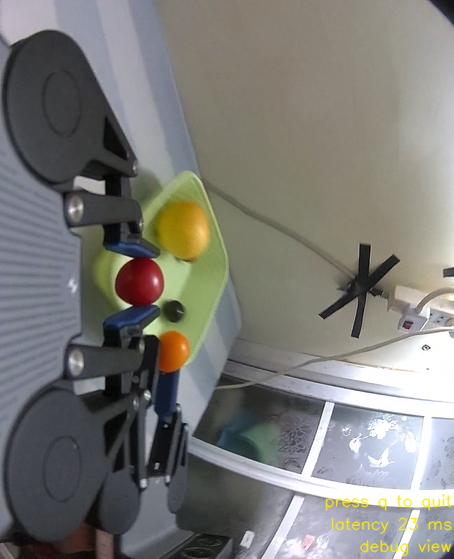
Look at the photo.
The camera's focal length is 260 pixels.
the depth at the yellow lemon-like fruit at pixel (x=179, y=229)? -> 0.270m.
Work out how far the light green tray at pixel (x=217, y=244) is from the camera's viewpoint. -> 0.356m.
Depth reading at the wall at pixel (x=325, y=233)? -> 0.375m.
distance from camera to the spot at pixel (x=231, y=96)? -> 0.286m.
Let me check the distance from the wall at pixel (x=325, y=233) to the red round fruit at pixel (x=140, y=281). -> 0.329m.
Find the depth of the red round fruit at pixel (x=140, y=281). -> 0.138m.
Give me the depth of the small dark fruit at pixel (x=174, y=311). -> 0.318m.
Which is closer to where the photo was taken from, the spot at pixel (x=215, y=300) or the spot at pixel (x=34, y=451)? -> The spot at pixel (x=34, y=451).
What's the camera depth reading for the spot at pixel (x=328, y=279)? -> 0.432m.
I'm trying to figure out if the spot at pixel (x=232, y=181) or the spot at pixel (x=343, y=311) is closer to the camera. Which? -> The spot at pixel (x=232, y=181).
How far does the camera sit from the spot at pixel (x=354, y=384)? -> 0.536m.
